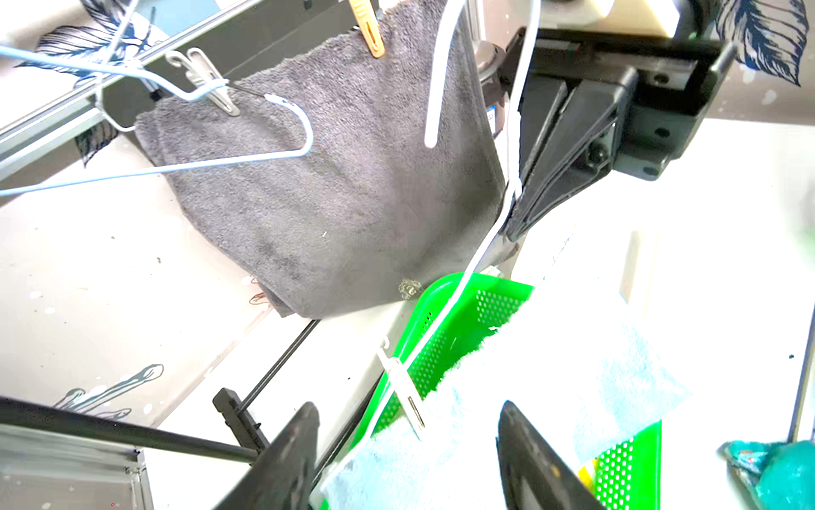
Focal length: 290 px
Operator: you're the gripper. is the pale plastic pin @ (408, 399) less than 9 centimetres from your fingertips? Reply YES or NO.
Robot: NO
